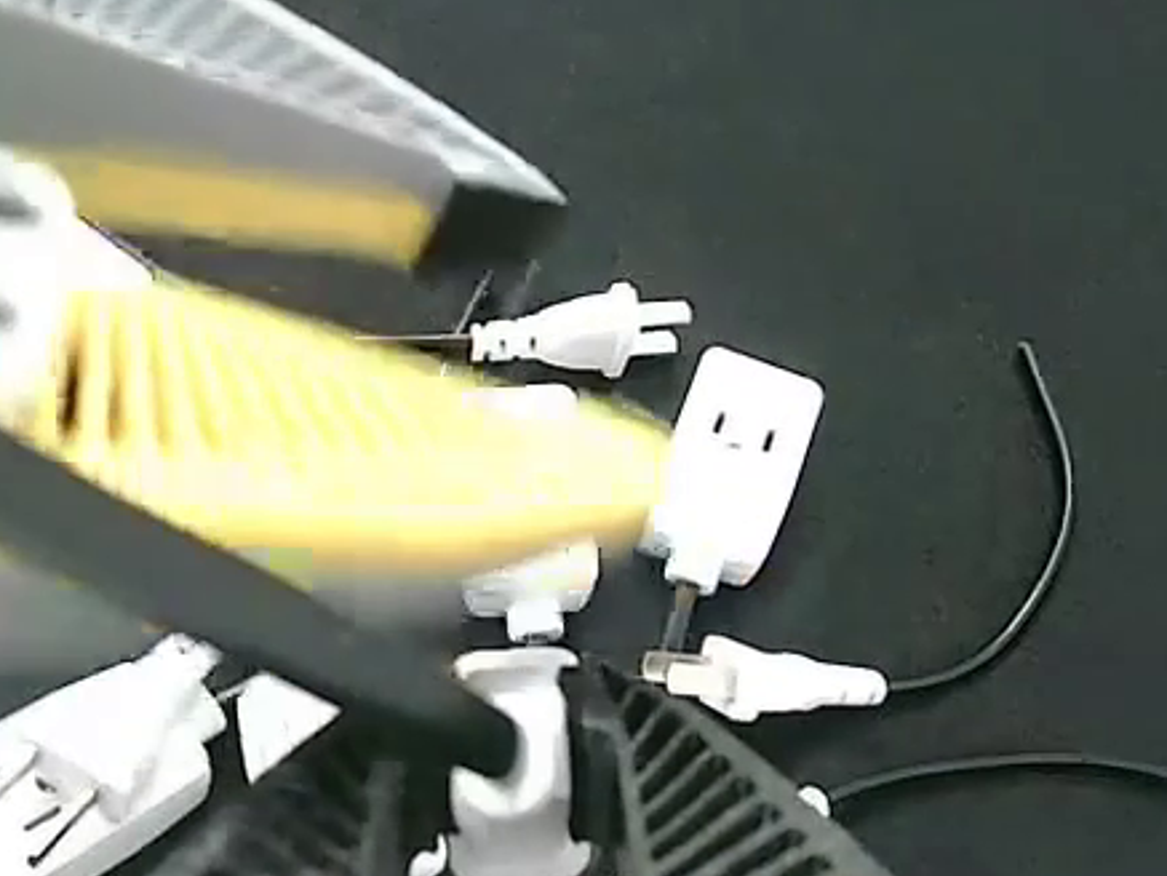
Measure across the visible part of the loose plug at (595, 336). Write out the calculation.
True size ≈ 4.7 cm
Opposite edges: (505, 363), (690, 308)
Size in pixels = √((690 - 505)² + (363 - 308)²) = 193 px
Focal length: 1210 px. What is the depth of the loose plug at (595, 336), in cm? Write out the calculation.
Depth = focal length × true size / size in pixels = 1210 × 4.7 / 193 = 29.5 cm
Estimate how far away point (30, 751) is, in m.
0.215
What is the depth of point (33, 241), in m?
0.088
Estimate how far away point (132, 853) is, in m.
0.223
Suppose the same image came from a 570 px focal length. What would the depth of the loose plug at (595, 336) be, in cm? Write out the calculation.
Depth = focal length × true size / size in pixels = 570 × 4.7 / 193 = 13.9 cm
